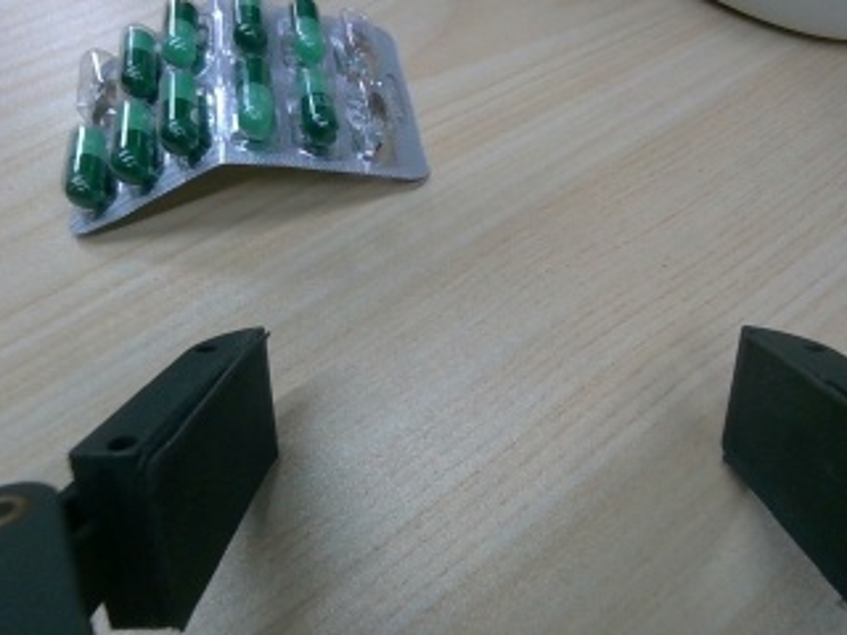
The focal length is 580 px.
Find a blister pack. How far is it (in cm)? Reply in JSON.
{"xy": [263, 85], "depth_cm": 12.1}
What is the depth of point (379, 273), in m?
0.123
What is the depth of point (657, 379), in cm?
11.2
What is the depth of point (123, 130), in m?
0.121
